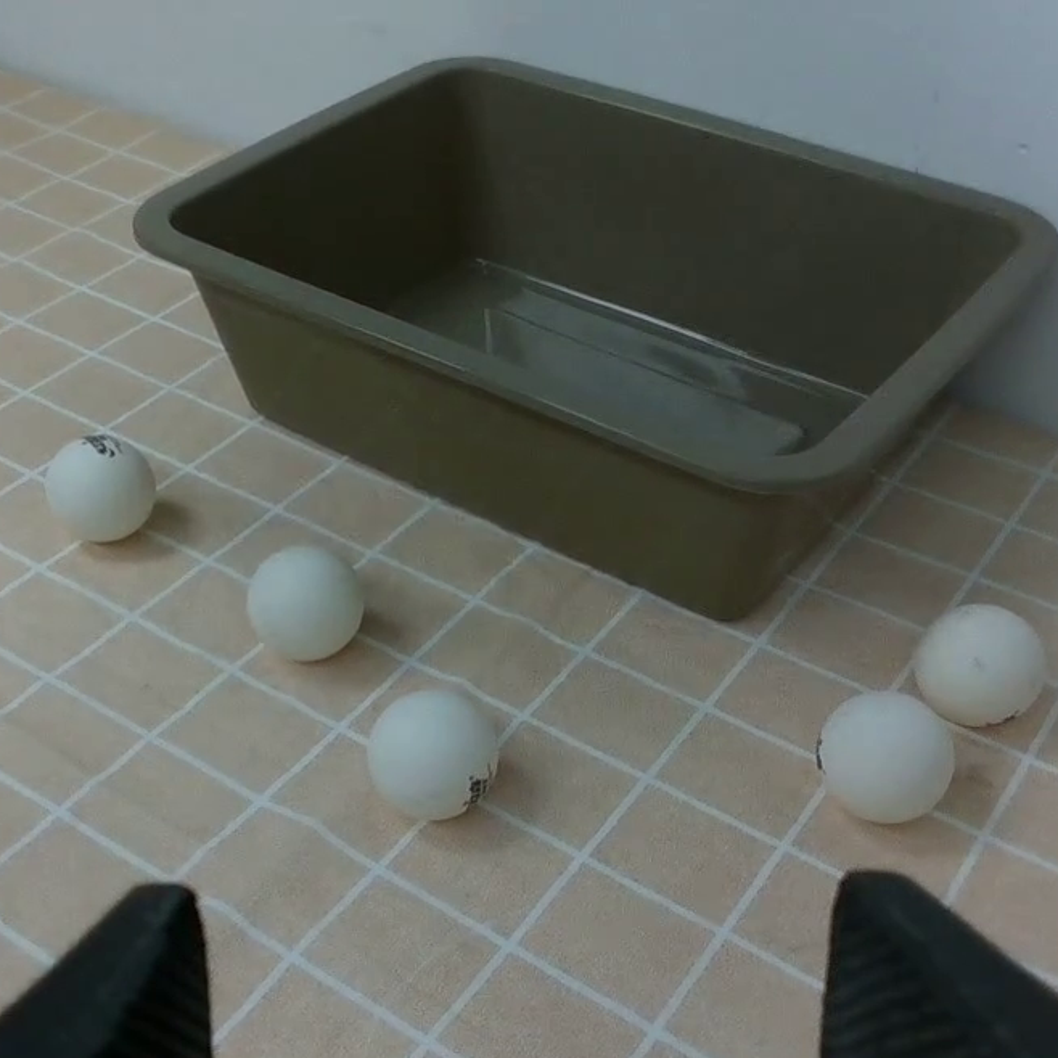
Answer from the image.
(1) gripper aperture needed for the ball @ (885, 742)?
(1) 4.0 cm
(2) 2.8 cm
(3) 5.7 cm
(4) 1.9 cm
Solution: (1) 4.0 cm
